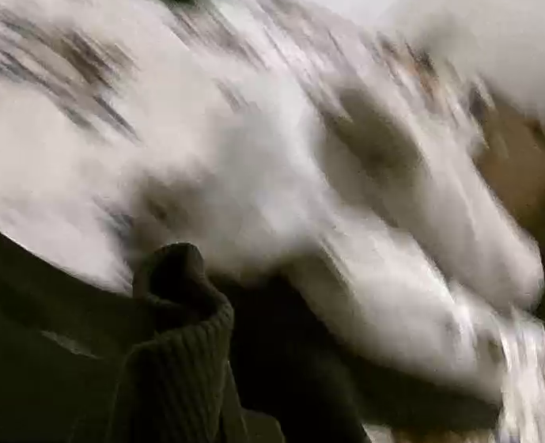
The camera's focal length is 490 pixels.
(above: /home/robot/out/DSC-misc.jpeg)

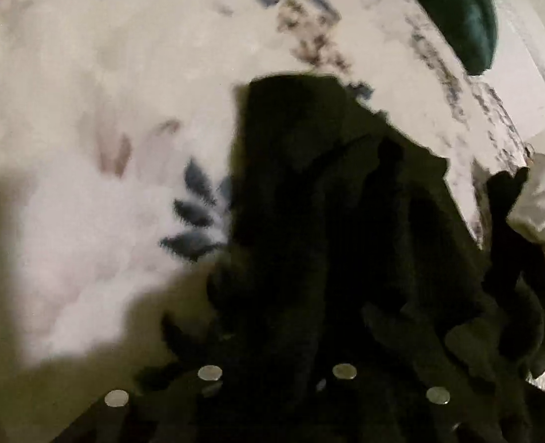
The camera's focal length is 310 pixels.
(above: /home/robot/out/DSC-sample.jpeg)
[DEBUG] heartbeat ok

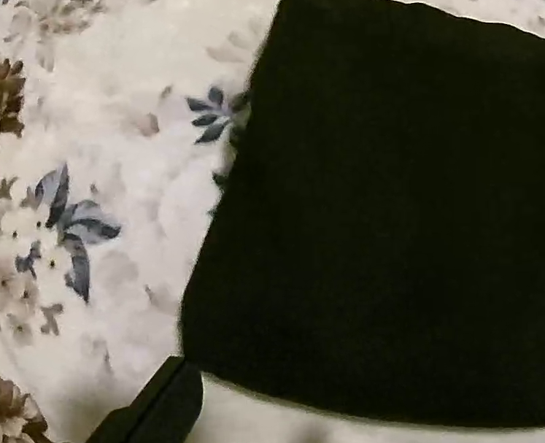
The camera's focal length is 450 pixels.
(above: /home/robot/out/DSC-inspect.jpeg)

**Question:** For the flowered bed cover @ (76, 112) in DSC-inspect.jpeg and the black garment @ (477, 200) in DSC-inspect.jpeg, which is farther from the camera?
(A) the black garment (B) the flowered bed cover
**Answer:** B

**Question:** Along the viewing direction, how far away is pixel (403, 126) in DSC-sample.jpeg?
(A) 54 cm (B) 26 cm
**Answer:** B

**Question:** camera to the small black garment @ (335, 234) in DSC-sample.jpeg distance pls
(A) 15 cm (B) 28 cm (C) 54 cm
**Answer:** A

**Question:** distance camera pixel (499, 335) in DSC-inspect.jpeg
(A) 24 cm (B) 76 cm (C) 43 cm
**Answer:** A

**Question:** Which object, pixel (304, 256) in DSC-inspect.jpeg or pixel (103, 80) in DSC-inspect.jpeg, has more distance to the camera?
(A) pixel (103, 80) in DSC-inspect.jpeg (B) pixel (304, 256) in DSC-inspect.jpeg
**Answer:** A

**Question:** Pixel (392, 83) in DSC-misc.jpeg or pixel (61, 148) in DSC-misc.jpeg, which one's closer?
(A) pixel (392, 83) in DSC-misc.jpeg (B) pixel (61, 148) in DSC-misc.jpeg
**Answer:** B

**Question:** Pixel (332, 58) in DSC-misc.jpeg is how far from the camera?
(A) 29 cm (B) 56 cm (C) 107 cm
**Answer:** C

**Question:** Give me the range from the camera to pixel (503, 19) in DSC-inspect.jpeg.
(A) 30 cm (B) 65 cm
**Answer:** A

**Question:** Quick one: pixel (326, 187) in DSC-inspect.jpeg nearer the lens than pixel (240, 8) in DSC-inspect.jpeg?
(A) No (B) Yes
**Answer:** B

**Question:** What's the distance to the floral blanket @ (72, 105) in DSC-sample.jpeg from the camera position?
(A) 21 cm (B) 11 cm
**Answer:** B

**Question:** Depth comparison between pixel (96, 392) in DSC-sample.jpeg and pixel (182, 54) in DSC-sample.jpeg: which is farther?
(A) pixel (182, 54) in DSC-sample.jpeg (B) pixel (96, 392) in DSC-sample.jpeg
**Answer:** A

